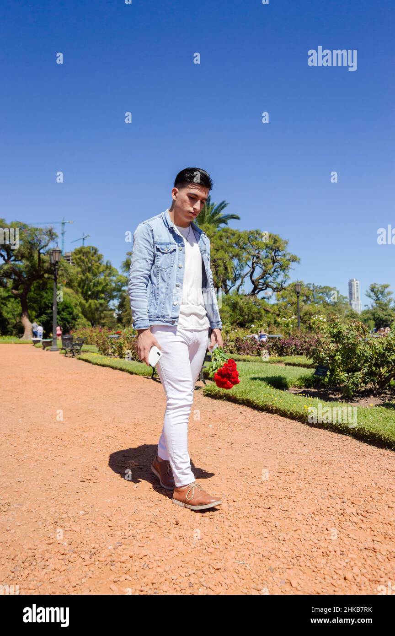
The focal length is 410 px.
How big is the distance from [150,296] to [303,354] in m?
12.5

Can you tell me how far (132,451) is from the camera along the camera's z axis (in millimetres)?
3775

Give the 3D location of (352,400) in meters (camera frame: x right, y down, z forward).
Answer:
(2.45, 1.30, 6.47)

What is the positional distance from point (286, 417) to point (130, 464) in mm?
2487

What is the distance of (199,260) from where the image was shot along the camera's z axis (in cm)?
283

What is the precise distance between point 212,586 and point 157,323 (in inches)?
55.0

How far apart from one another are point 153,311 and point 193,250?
54cm

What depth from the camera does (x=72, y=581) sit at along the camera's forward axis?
6.12 ft

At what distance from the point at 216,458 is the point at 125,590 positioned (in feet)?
6.11

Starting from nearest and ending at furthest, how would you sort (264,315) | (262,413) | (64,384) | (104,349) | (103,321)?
(262,413) < (64,384) < (104,349) < (264,315) < (103,321)

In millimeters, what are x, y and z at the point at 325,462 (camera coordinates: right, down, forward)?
(1110, 1253, 3559)

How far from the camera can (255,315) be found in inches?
1058

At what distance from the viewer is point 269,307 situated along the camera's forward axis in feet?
92.4

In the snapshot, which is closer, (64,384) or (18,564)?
(18,564)

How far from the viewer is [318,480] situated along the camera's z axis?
3.12 metres

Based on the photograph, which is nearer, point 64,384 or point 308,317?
point 64,384

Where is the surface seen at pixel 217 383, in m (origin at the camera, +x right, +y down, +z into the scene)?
(0.16, 0.50, 3.13)

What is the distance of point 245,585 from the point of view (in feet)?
6.07

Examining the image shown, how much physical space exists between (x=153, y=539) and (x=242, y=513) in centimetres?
62

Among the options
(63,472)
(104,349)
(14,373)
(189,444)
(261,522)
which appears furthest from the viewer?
(104,349)

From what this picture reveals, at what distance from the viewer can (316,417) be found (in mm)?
4941

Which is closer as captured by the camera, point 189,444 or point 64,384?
point 189,444

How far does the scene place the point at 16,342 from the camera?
2766 cm
